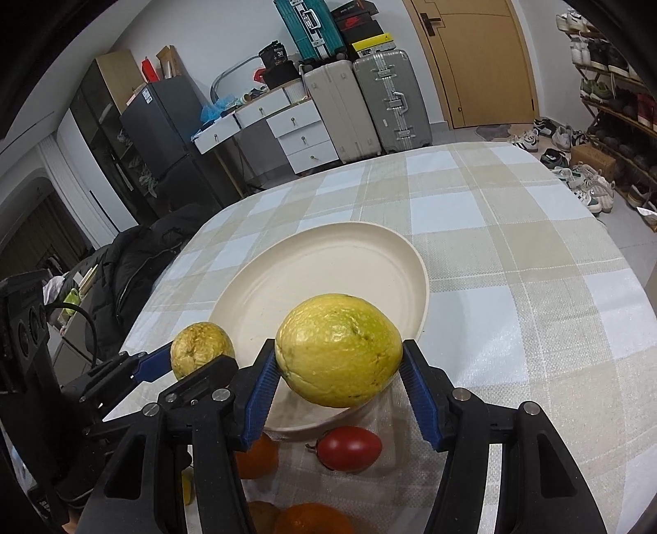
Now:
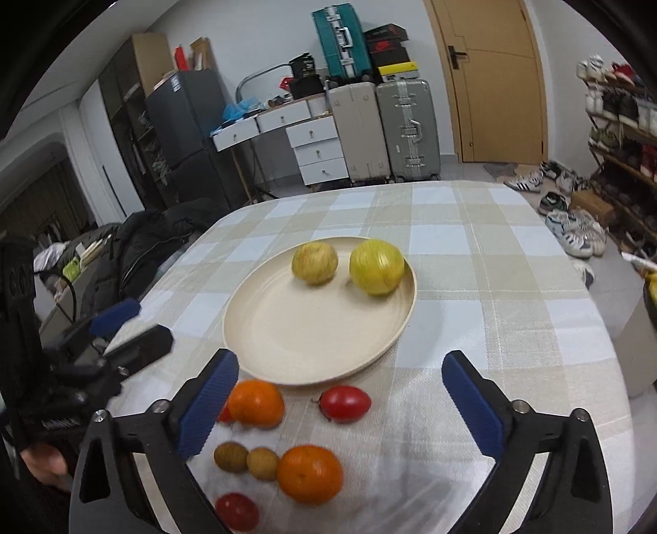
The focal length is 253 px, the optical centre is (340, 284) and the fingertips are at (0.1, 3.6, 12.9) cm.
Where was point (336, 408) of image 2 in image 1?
[337, 457]
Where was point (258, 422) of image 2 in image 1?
[249, 474]
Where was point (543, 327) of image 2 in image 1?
[586, 313]
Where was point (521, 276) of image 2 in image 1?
[550, 248]
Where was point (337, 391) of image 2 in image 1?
[337, 434]
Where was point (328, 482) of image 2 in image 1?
out of view
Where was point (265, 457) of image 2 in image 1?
[262, 513]
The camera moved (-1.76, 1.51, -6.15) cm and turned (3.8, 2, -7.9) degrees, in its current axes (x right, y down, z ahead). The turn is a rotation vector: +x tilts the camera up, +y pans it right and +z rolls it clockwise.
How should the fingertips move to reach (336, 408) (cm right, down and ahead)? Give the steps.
Same point in image 1: (337, 457)
Lens distortion: too large to triangulate
Estimated depth ≈ 18.1 cm
Right of the camera ≈ -0.3 cm
Down from the camera ≈ 9.7 cm
From the fingertips = (right, down, depth) - fingertips = (-0.3, 9.7, 18.1) - (0.1, 3.6, 12.9) = (-0.4, 6.1, 5.2) cm
Between the fingers? no
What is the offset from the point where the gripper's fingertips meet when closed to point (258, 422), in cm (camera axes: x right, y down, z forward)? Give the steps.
Same point in image 1: (249, 474)
Lens distortion: too large to triangulate
Estimated depth ≈ 17.9 cm
Right of the camera ≈ -6.8 cm
Down from the camera ≈ 11.4 cm
From the fingertips = (right, down, depth) - fingertips = (-6.8, 11.4, 17.9) - (0.1, 3.6, 12.9) = (-6.9, 7.8, 5.0) cm
Between the fingers? no
